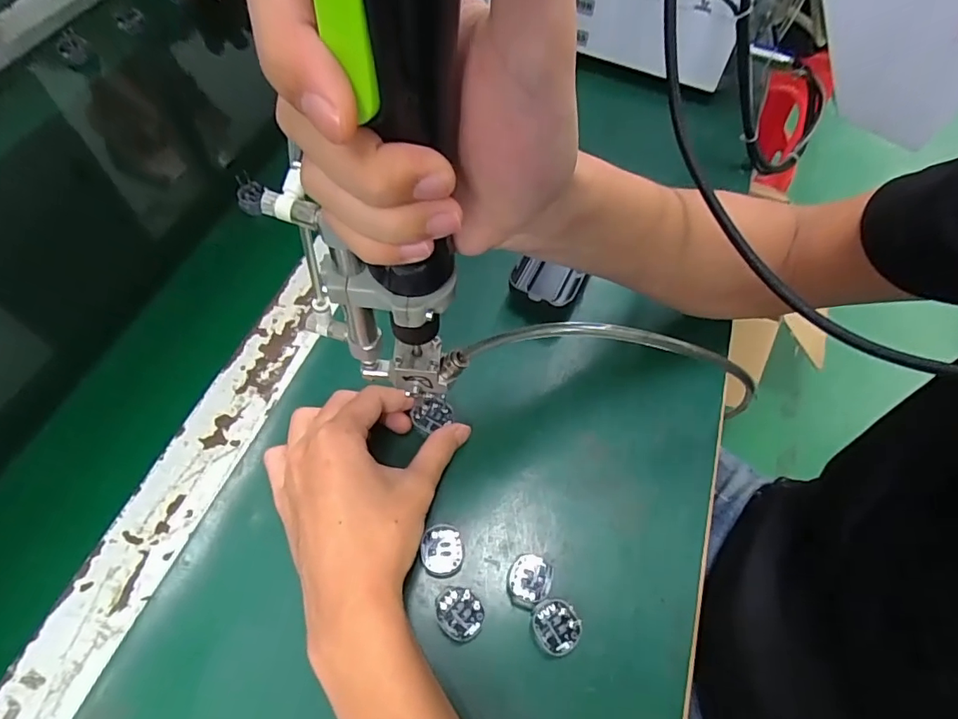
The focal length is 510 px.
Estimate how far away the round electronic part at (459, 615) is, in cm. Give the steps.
Edge pixels: (459, 586), (459, 644)
Actual size ≈ 3.2 cm
Apparent size = 644 − 586 = 58 px
Distance = focal length × actual size ÷ apparent size = 510 × 3.2 ÷ 58 = 28.1 cm
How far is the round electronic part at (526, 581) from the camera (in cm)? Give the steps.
Edge pixels: (529, 553), (529, 610)
Actual size ≈ 3.3 cm
Apparent size = 610 − 553 = 57 px
Distance = focal length × actual size ÷ apparent size = 510 × 3.3 ÷ 57 = 29.5 cm
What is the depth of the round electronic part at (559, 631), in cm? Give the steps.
Edge pixels: (555, 598), (555, 657)
Actual size ≈ 3.3 cm
Apparent size = 657 − 598 = 59 px
Distance = focal length × actual size ÷ apparent size = 510 × 3.3 ÷ 59 = 28.5 cm
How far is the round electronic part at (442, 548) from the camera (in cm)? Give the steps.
Edge pixels: (442, 524), (442, 579)
Actual size ≈ 3.2 cm
Apparent size = 579 − 524 = 55 px
Distance = focal length × actual size ÷ apparent size = 510 × 3.2 ÷ 55 = 29.7 cm
